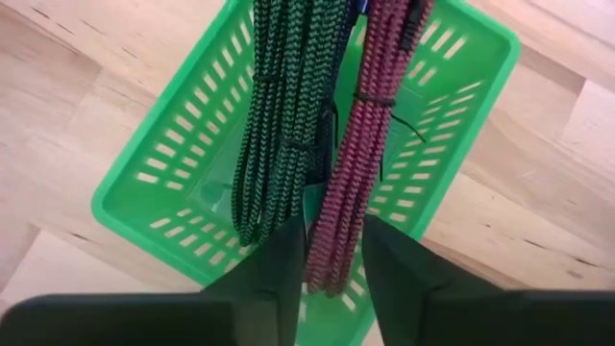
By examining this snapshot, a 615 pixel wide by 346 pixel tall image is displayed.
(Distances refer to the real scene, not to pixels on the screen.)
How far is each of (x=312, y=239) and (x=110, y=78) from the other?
15.5cm

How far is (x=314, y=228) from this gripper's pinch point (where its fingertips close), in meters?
0.009

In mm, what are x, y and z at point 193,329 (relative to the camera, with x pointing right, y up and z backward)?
(-13, -17, -35)

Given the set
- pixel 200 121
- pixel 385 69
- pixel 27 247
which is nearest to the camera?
pixel 385 69

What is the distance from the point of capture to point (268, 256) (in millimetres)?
73

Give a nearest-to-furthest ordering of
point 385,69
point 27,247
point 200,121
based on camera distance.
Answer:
point 385,69 → point 200,121 → point 27,247

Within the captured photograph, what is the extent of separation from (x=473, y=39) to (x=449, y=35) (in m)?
0.011

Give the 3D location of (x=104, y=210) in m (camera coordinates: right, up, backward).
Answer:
(-0.073, -0.013, -0.113)

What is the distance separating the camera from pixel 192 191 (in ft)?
0.536

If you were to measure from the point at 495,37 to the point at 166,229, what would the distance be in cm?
15.7

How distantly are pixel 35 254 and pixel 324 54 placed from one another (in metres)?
0.185

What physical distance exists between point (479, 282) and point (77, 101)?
208 mm

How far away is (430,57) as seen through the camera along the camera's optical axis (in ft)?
0.518

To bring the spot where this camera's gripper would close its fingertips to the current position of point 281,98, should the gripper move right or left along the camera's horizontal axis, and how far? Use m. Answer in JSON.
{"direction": "left", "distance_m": 0.019}

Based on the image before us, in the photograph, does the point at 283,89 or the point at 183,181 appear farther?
the point at 183,181

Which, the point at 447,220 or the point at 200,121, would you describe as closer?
the point at 200,121

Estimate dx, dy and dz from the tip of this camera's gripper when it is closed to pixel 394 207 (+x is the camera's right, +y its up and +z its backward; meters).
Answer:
(0.030, 0.004, -0.034)

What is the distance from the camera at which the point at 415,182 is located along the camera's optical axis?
140 millimetres

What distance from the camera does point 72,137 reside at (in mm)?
173

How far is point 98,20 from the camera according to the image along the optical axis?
0.179 m

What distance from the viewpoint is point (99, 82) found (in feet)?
0.579

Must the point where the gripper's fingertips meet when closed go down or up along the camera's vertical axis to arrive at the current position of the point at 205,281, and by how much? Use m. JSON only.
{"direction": "down", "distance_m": 0.020}

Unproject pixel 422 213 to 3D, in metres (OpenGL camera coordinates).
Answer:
(0.045, -0.015, -0.120)

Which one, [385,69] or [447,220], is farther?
[447,220]

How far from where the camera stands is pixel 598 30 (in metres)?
0.197

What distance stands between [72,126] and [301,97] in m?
0.148

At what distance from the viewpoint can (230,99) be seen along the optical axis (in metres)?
0.151
